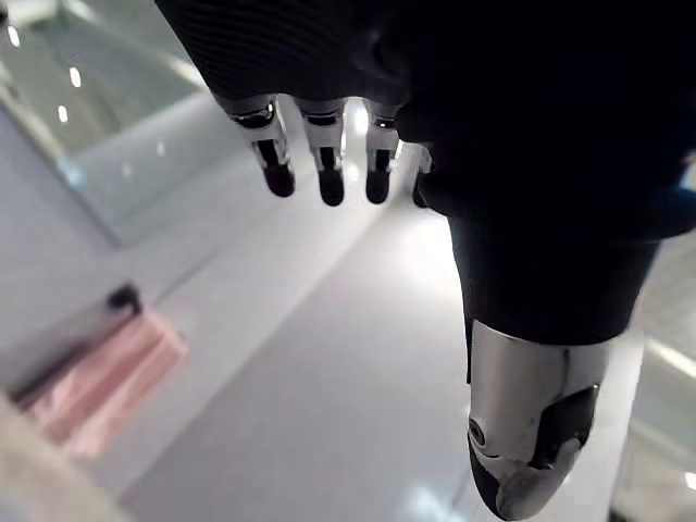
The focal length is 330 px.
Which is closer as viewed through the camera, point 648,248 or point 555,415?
point 648,248

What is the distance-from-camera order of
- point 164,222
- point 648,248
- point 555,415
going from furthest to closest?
point 164,222, point 555,415, point 648,248

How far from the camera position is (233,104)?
10.3 centimetres

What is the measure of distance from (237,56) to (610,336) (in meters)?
0.115

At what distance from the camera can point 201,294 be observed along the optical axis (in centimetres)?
98.4

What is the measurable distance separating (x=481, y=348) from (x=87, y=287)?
93.8 cm

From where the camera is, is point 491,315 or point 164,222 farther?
point 164,222

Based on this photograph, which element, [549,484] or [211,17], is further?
[549,484]

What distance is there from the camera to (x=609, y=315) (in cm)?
8.0

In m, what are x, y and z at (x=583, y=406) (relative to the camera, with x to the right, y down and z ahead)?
(0.066, 0.039, 0.096)

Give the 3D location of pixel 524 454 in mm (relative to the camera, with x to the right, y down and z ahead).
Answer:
(54, 59, 107)

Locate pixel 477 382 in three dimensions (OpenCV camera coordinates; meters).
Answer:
(0.039, 0.036, 0.106)

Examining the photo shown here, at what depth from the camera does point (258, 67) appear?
0.261 ft

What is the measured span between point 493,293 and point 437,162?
0.121ft

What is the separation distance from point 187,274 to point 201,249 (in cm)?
8.2

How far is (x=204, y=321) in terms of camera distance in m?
1.006

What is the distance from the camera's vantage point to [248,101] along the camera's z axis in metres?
0.101

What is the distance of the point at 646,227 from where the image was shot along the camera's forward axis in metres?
0.063

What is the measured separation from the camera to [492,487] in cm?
11.8

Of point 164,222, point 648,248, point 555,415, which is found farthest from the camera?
point 164,222

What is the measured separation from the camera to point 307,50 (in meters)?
0.073

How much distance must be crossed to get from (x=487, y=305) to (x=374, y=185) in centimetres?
10.8
